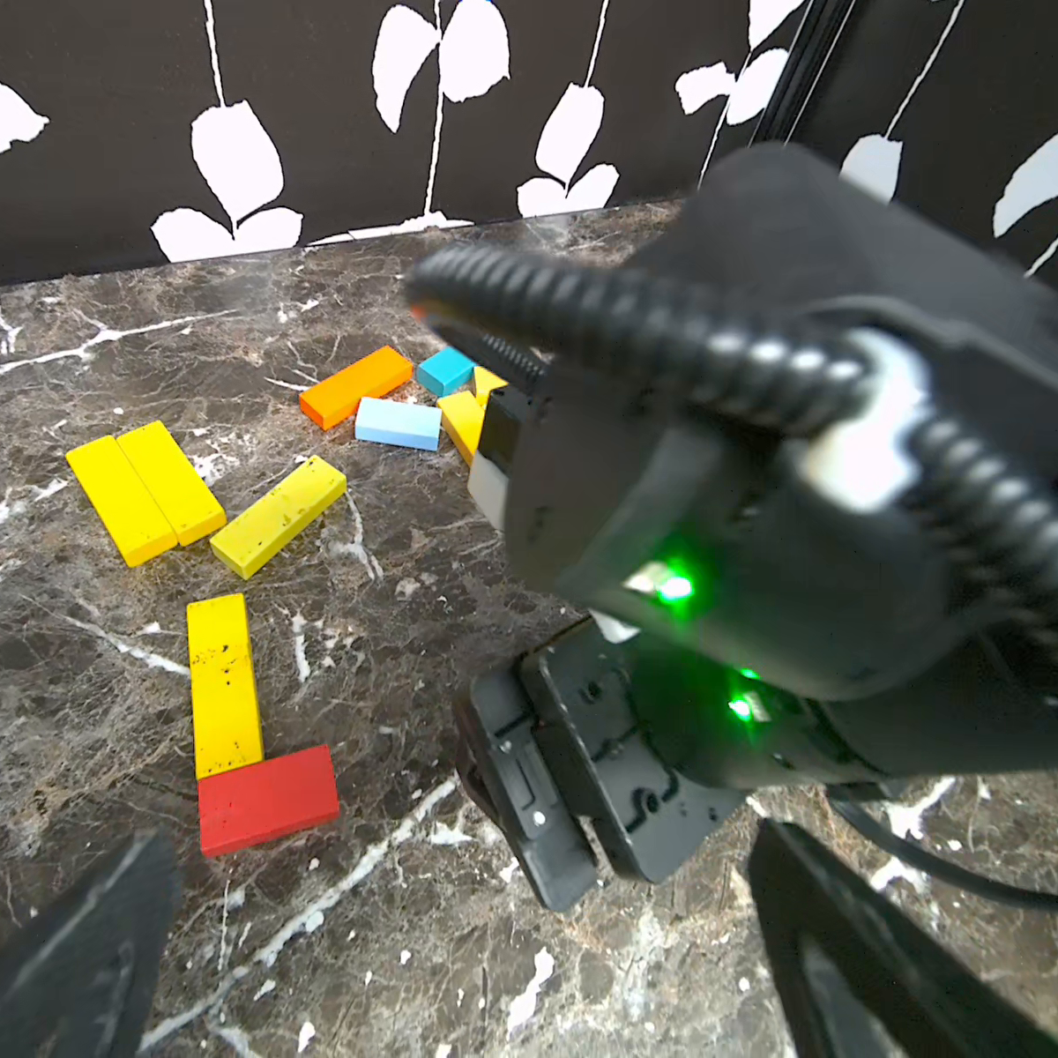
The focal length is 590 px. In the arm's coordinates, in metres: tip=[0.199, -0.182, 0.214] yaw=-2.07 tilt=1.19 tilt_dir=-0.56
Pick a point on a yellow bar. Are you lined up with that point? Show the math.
Yellow bar: at (225, 684)
Going straight down, the gripper lands at: (394, 979)
Gap right in the picture ≈ -0.093 m
Gap up in the picture ≈ 0.111 m
Picture right, in the arm's axes = (cos(yaw), sin(yaw)) = (cos(-2.07), sin(-2.07)) = (-0.479, -0.878)
Picture up, in the arm's axes = (-sin(yaw), cos(yaw)) = (0.878, -0.479)
Move = gap right * picture right + gap up * picture up = -0.093 * (-0.479, -0.878) + 0.111 * (0.878, -0.479) = (0.142, 0.028) m
New position = tip + move = (0.199, -0.182) + (0.142, 0.028) = (0.341, -0.154) m
Distance to move = sqrt(0.142^2 + 0.028^2) = 0.145 m
Lined up (within 0.02 m)? 0.145 >= 0.02, so no
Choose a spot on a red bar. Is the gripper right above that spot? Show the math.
Red bar: at (268, 799)
Going straight down, the gripper lands at: (394, 979)
Gap right in the picture ≈ -0.061 m
Gap up in the picture ≈ 0.060 m
Picture right, in the arm's axes = (cos(yaw), sin(yaw)) = (cos(-2.07), sin(-2.07)) = (-0.479, -0.878)
Picture up, in the arm's axes = (-sin(yaw), cos(yaw)) = (0.878, -0.479)
Move = gap right * picture right + gap up * picture up = -0.061 * (-0.479, -0.878) + 0.060 * (0.878, -0.479) = (0.082, 0.025) m
New position = tip + move = (0.199, -0.182) + (0.082, 0.025) = (0.281, -0.157) m
Distance to move = sqrt(0.082^2 + 0.025^2) = 0.086 m
Lined up (within 0.02 m)? 0.086 >= 0.02, so no
